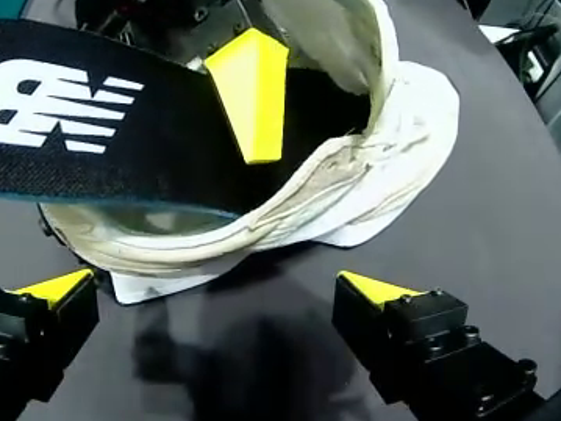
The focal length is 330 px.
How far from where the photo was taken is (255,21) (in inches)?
3.74

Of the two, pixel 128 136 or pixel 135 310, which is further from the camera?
pixel 135 310

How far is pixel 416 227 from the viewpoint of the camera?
0.779 ft

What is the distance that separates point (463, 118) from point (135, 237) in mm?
309

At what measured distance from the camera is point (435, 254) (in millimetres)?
232

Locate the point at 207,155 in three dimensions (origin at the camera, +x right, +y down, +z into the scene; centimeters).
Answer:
(-2.2, -1.6, 9.5)

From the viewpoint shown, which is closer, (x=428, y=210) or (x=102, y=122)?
(x=102, y=122)

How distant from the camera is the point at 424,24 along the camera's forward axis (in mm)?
335

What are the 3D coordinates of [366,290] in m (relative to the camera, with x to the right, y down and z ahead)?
(0.027, 0.025, 0.099)

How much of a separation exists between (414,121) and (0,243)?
0.963ft

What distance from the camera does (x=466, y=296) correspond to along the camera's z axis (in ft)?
0.74

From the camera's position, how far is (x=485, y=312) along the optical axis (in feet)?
0.73

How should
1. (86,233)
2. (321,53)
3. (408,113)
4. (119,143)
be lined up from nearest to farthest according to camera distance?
(119,143) < (86,233) < (321,53) < (408,113)

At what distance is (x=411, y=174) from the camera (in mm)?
190

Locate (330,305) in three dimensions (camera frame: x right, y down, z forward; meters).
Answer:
(0.033, 0.062, 0.209)

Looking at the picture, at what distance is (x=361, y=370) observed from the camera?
0.20 metres

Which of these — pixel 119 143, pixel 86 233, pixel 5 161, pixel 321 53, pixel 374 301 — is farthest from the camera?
pixel 321 53

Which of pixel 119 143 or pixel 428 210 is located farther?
pixel 428 210

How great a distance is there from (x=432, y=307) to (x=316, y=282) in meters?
0.14

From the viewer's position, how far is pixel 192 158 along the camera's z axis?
3.52 inches

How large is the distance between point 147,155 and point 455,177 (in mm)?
262

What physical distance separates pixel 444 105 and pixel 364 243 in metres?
0.11

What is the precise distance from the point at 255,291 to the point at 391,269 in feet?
0.31
